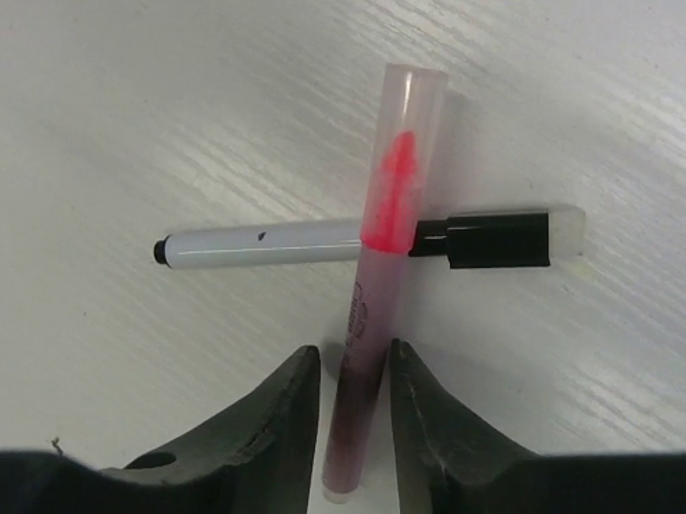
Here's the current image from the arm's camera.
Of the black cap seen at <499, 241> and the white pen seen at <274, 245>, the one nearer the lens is the black cap.
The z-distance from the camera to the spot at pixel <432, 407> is 3.7 in.
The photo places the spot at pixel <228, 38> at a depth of 5.5 in.
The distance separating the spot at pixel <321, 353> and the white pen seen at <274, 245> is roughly 1.3 in.
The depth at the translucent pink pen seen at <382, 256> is 5.0 in.
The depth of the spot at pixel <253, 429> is 3.4 in.
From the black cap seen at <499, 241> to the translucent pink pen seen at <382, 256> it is 1.0 in.
